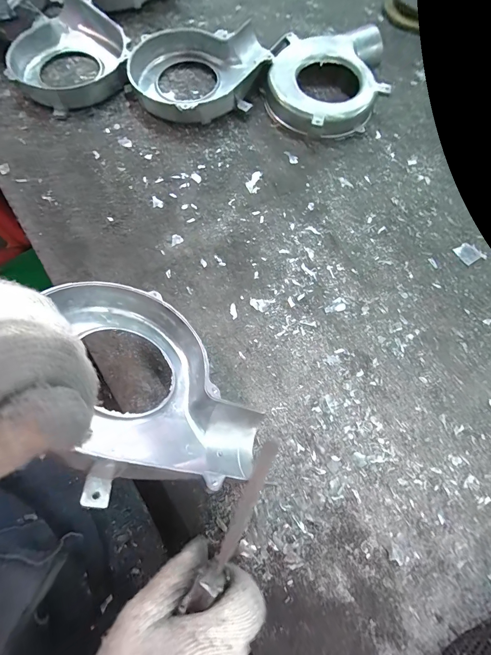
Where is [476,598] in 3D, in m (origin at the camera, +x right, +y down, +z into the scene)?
(0.184, 0.216, 0.252)

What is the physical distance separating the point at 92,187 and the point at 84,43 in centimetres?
26.2

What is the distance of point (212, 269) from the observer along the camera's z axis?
1.126 ft

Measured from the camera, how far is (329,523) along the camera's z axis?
0.880ft

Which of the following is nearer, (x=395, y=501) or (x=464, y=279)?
(x=395, y=501)

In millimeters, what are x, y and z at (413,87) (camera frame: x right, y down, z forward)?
(232, -331, 436)

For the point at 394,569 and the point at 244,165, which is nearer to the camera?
the point at 394,569

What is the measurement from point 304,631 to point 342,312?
0.889 ft

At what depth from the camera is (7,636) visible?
22.9 centimetres

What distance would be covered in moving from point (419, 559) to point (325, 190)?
37.9cm

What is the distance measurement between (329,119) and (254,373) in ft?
1.034

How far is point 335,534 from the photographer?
0.266 m

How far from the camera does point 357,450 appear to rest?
287mm

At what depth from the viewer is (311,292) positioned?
13.30 inches

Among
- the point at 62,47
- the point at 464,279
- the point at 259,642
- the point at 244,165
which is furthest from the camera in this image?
the point at 62,47

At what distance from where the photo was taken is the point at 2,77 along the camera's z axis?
41.8 cm

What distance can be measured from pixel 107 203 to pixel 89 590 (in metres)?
0.394

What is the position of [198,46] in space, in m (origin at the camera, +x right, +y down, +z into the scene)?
(-0.066, -0.390, 0.439)

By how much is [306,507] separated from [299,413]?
0.256 ft

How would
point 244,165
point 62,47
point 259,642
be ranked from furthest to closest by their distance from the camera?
point 62,47, point 244,165, point 259,642

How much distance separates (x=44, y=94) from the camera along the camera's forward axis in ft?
1.297

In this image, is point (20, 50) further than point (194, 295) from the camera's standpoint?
Yes

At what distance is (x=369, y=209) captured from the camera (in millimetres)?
372
